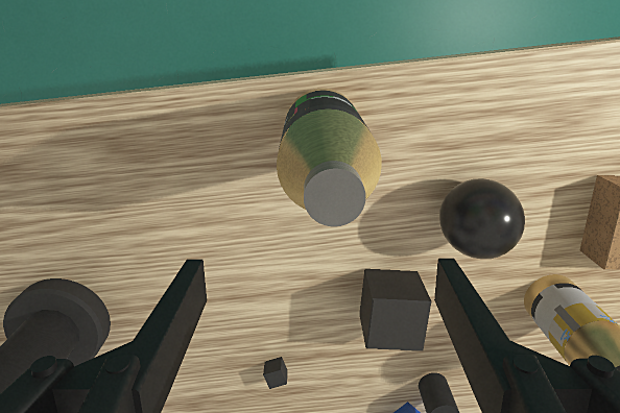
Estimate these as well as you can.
Only counting the approach direction, the block at pixel (394, 310) is forward of the fingertip plane by 19.6 centimeters.
The camera is separated from the cylinder by 42.6 centimeters.
Projected onto the approach axis, the distance from the fingertips to the cube at pixel (276, 372) comes to 22.4 centimeters.
Looking through the wrist camera, the vertical separation between the gripper's forward line and the bottle at pixel (583, 329) is 15.8 centimeters down.
